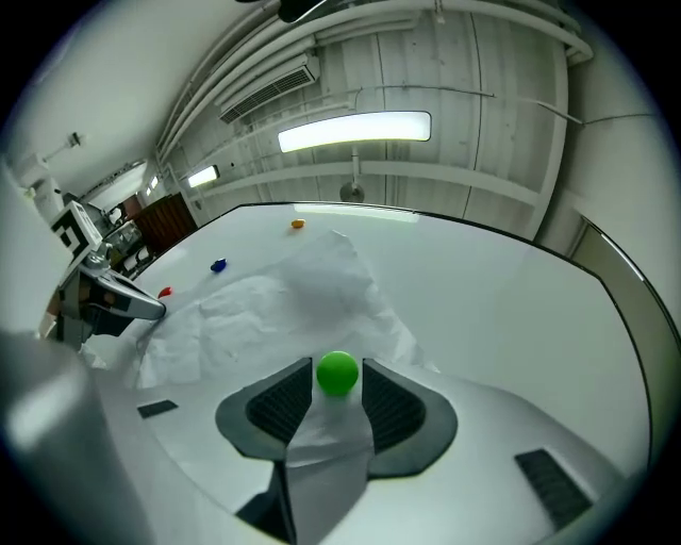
the spot at column 260, row 201 or the spot at column 296, row 164 in front	The spot at column 296, row 164
the spot at column 238, row 340 camera depth	133 mm
the spot at column 205, row 233 depth value	388 mm
the spot at column 341, row 393 depth (from camera)	96 mm
greater camera distance (the spot at column 324, row 221, the spot at column 208, row 171)	The spot at column 208, row 171
